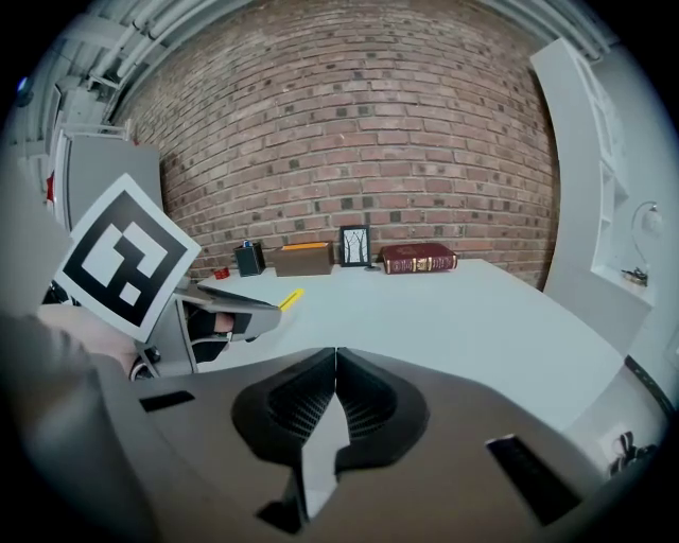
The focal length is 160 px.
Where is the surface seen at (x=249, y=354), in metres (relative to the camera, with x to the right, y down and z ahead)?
(-0.146, 0.141, 0.227)

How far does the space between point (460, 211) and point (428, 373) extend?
0.697 metres

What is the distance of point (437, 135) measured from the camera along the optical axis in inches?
17.32

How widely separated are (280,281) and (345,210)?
0.346m

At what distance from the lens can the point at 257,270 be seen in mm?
589

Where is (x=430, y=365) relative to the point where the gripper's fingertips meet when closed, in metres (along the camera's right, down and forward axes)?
(0.132, 0.079, 0.077)

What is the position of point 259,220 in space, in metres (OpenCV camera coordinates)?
(-0.333, -0.207, 0.621)

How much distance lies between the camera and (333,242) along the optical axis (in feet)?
2.054

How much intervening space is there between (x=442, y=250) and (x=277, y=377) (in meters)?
0.558

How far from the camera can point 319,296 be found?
1.317 feet

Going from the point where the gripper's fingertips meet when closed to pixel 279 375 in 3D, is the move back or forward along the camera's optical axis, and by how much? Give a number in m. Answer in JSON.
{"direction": "back", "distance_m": 0.041}

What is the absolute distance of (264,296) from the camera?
0.423 m

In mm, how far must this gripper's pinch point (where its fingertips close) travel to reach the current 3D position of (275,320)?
93

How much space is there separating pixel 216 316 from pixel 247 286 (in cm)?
44.2

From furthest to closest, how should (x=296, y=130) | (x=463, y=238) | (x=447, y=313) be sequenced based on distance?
(x=463, y=238) > (x=296, y=130) > (x=447, y=313)

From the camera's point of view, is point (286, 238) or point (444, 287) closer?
point (444, 287)

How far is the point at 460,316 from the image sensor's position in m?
0.262

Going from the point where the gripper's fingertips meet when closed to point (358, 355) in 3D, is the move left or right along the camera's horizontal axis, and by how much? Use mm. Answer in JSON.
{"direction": "right", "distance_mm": 19}

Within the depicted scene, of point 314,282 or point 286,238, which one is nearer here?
point 314,282

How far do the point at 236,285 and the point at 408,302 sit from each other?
0.547m

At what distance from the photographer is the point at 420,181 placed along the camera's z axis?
0.513 m

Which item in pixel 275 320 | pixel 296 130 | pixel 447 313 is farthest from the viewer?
pixel 296 130

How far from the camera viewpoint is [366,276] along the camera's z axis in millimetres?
495

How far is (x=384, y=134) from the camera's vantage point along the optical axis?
46.6 cm

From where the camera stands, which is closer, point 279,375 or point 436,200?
point 279,375

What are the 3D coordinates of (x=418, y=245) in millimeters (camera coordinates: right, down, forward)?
(296, -88, 558)

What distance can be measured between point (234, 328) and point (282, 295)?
31.1 cm
